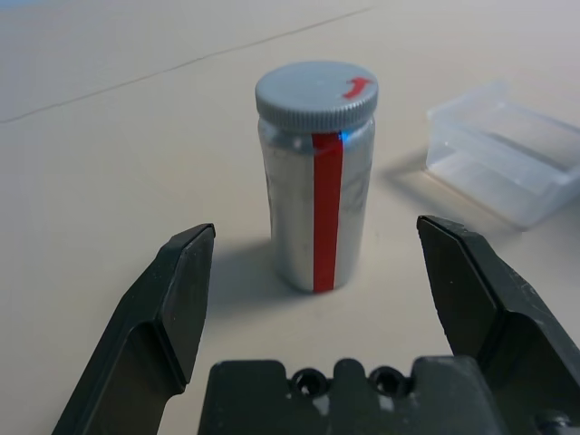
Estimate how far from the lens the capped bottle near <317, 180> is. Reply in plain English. The depth of the capped bottle near <317, 180> is 0.154 metres.
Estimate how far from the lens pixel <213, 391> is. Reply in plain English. The depth of pixel <213, 391> is 0.060 metres.
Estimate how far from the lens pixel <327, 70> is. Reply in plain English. The depth of pixel <327, 70> is 0.154 metres.
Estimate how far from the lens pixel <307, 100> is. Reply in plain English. The depth of pixel <307, 100> is 0.138 metres.
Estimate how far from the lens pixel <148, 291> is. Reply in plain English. The depth of pixel <148, 291> is 0.083 metres.
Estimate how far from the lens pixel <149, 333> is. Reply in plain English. The depth of pixel <149, 333> is 0.077 metres.
